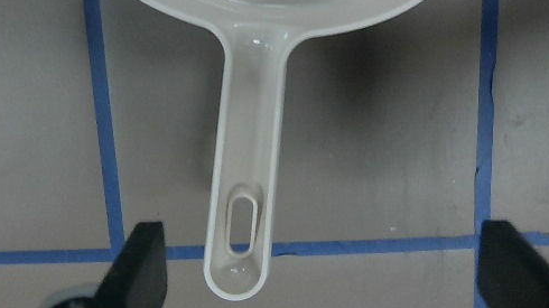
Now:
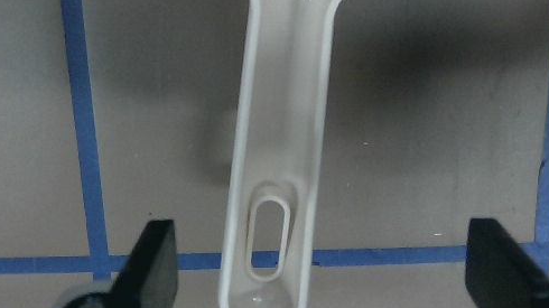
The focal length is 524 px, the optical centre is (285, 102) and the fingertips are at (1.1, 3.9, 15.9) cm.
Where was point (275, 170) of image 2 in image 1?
[246, 174]
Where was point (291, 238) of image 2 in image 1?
[259, 224]
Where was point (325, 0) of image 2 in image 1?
[280, 51]
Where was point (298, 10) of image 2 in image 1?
[262, 58]
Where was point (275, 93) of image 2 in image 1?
[244, 119]
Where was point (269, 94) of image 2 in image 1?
[240, 120]
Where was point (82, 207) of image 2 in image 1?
[104, 209]
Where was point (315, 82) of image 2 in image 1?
[273, 111]
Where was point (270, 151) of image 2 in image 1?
[242, 161]
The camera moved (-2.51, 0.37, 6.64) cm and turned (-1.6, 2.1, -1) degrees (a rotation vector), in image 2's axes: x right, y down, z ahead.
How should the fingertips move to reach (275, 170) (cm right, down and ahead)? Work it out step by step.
Match in image 1: (246, 174)
Lens distortion: small
Without the rotation = (246, 174) rotated by (1.6, -2.1, 1) degrees = (226, 159)
Shift in x = 226 - 275 = -49 px
Pixels from centre = 226 - 285 = -59 px
Depth = (focal length * move right - pixels from centre * move ahead) / shift = (524 * (-2.51) - (-59) * 6.64) / (-49) = (-1315.24 - (-391.76)) / (-49) = -923.48 / (-49) = 18.8 cm
Right of the camera = (x - centre x) * depth / focal length = (275 - 285) * 18.8 / 524 = -0.4 cm
Down from the camera = (y - centre y) * depth / focal length = (170 - 102) * 18.8 / 524 = 2.4 cm
Offset = (right, down, depth) - fingertips = (-0.4, 2.4, 18.8) - (1.1, 3.9, 15.9) = (-1.5, -1.5, 2.9) cm
Would closing now pinch that exact spot? no
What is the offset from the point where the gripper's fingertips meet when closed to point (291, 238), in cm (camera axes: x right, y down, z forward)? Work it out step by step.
Match in image 1: (259, 224)
Lens distortion: small
Without the rotation = (259, 224) rotated by (1.6, -2.1, 1) degrees = (238, 208)
Shift in x = 238 - 291 = -53 px
Pixels from centre = 238 - 285 = -47 px
Depth = (focal length * move right - pixels from centre * move ahead) / shift = (524 * (-2.51) - (-47) * 6.64) / (-53) = (-1315.24 - (-312.08)) / (-53) = -1003.16 / (-53) = 18.9 cm
Right of the camera = (x - centre x) * depth / focal length = (291 - 285) * 18.9 / 524 = 0.2 cm
Down from the camera = (y - centre y) * depth / focal length = (238 - 102) * 18.9 / 524 = 4.9 cm
Offset = (right, down, depth) - fingertips = (0.2, 4.9, 18.9) - (1.1, 3.9, 15.9) = (-0.9, 1.0, 3.0) cm
Would closing now pinch that exact spot? no
